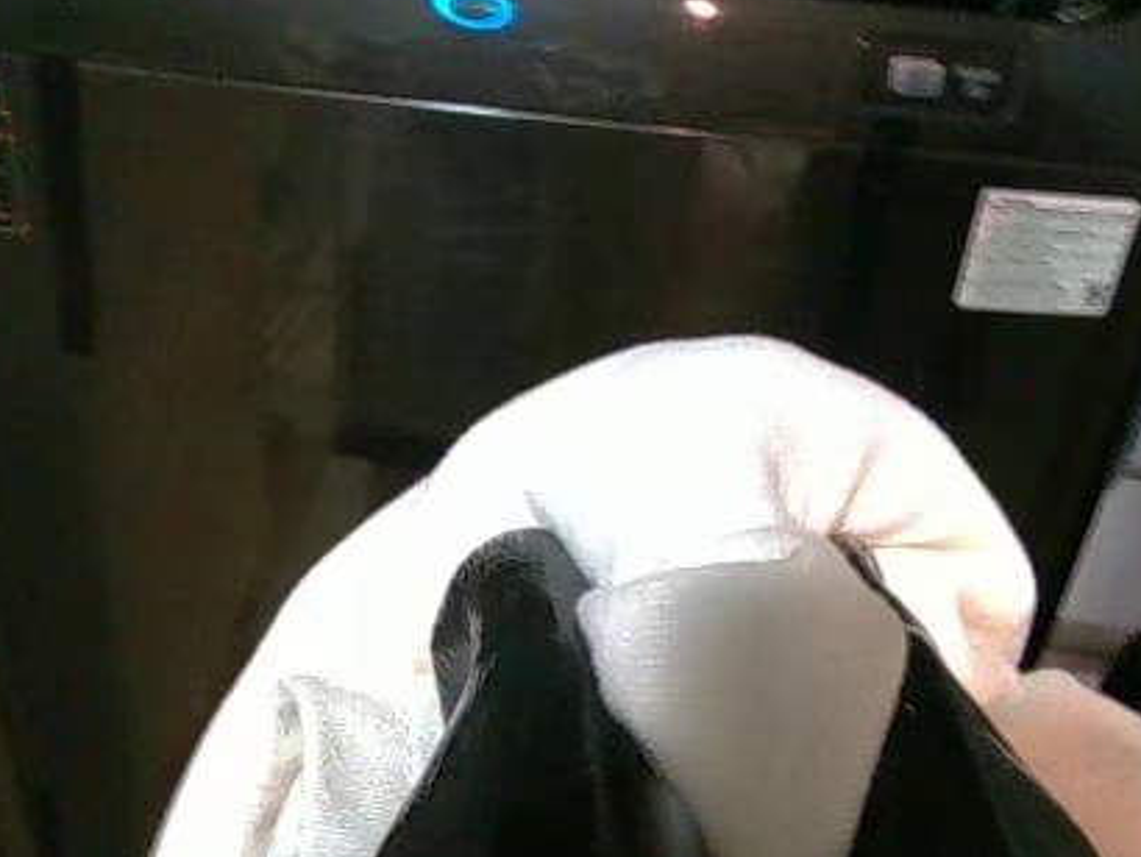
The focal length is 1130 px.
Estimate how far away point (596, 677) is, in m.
0.070
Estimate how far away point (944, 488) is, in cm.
10.4
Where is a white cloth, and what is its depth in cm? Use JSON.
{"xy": [691, 471], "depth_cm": 8.5}
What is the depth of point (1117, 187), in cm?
38.0
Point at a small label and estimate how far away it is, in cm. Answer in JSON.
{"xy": [1044, 254], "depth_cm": 39.1}
